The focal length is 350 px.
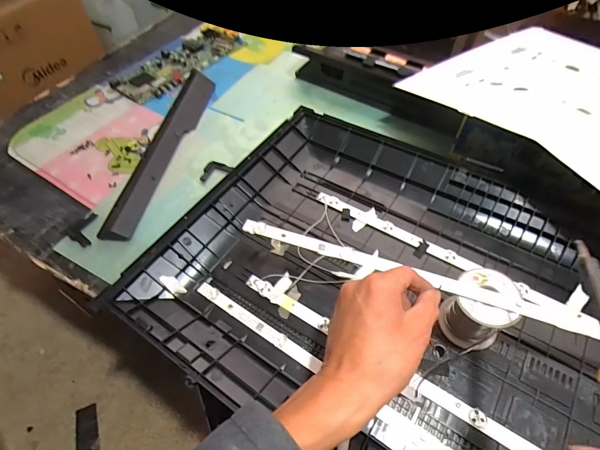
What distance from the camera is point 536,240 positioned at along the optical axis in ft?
1.447

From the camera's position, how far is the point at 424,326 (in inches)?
11.09

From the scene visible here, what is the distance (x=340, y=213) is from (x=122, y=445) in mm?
530

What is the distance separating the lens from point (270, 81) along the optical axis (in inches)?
27.85

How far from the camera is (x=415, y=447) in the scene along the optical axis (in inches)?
12.92

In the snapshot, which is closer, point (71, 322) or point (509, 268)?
point (509, 268)

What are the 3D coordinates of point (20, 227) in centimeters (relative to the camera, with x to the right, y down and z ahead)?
(-39.8, 0.4, 49.9)

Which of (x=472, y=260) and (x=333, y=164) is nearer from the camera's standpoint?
(x=472, y=260)

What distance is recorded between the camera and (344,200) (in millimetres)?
513

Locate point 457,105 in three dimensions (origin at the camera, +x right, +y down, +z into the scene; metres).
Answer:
(0.210, -0.160, 0.468)

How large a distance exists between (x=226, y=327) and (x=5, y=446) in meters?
0.508

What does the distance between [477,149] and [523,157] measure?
61mm

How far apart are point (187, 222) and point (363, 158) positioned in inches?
10.88

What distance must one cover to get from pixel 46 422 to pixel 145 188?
1.501 feet

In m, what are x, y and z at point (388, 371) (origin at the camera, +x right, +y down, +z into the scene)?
(0.063, 0.105, 0.252)

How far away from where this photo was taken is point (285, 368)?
0.382 meters

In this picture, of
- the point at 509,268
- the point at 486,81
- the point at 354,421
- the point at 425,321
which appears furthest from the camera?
the point at 486,81

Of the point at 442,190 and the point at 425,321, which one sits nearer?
the point at 425,321

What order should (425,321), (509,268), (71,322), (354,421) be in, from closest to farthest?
(354,421) → (425,321) → (509,268) → (71,322)

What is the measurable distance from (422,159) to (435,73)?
172 mm

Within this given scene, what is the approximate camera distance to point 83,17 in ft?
3.232

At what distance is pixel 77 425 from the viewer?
1.961 ft

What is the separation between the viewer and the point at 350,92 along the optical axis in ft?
2.194
